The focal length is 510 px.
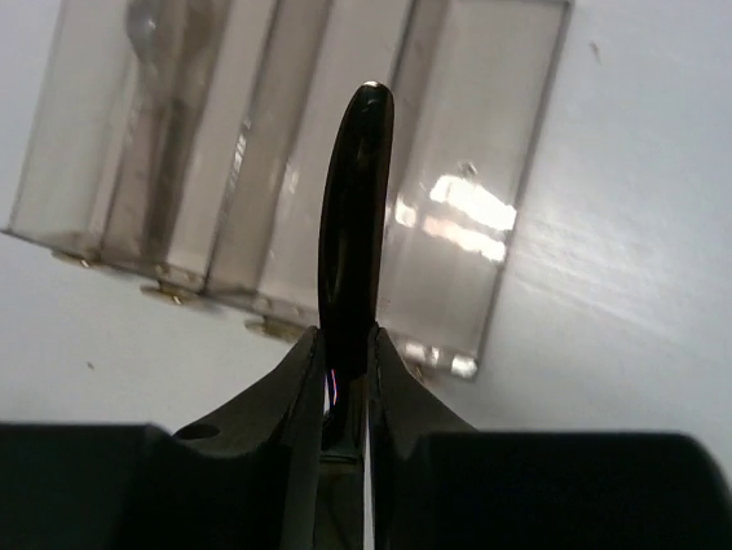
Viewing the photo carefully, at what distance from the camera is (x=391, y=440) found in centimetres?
7.0

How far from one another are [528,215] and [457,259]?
0.049 m

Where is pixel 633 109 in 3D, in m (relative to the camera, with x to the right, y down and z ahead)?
(0.152, -0.094, 0.286)

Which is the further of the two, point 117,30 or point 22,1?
point 22,1

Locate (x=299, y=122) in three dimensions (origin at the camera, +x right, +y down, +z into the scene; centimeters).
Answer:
(-4.5, -10.3, 34.5)

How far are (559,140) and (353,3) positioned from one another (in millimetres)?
164

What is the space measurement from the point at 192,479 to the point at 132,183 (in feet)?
1.255

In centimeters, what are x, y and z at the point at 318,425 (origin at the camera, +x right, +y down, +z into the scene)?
(-1.0, 3.3, 11.0)

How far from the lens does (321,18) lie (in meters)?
0.344

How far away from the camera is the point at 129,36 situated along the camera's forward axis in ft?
1.197

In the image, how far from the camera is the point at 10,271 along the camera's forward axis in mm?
416

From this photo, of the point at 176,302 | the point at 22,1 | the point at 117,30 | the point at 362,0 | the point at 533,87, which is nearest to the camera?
the point at 533,87

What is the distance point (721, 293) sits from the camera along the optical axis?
26.8cm

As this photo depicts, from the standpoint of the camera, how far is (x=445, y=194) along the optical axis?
314mm

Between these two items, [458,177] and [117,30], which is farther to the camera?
[117,30]

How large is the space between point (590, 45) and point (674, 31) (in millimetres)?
44

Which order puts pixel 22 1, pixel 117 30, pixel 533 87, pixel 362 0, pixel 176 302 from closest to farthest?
pixel 533 87 → pixel 362 0 → pixel 176 302 → pixel 117 30 → pixel 22 1

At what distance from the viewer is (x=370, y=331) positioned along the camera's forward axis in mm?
139

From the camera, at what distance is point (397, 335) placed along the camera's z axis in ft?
1.042

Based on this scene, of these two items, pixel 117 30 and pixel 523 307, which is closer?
pixel 523 307

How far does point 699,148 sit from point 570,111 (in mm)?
71

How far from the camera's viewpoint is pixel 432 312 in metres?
0.312
